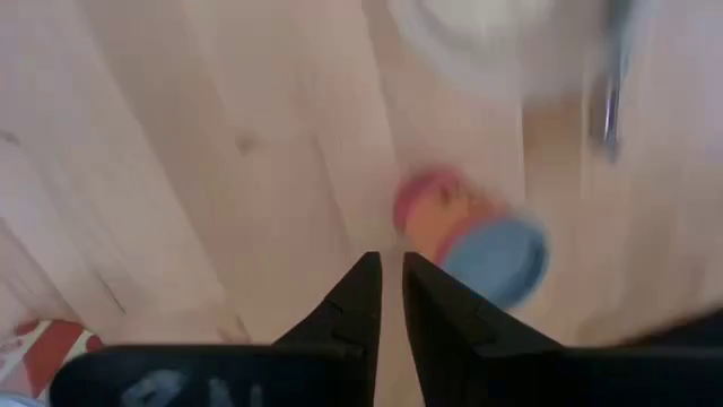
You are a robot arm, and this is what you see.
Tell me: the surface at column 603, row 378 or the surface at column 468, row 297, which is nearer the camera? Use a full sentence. Of the surface at column 603, row 378 and the surface at column 468, row 297, the camera is closer to the surface at column 603, row 378.
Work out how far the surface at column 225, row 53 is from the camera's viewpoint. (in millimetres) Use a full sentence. Measured from the camera, the surface at column 225, row 53 is 199 mm away.
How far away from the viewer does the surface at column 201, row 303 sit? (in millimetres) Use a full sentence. The distance between the lens and the surface at column 201, row 303 is 259 mm.
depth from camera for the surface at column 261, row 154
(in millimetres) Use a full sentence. From where the picture was taken, the surface at column 261, row 154 is about 225 mm away.
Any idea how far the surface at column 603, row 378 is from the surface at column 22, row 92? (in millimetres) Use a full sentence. Going straight from the surface at column 603, row 378 to the surface at column 22, row 92 covers 261 mm.
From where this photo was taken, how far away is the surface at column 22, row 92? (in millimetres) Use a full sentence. The surface at column 22, row 92 is at a depth of 187 mm.
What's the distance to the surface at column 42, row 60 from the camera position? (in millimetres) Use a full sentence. Looking through the camera, the surface at column 42, row 60 is about 183 mm away.
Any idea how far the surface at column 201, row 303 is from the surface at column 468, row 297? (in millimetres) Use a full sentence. Measured point to point, the surface at column 201, row 303 and the surface at column 468, row 297 are 237 mm apart.
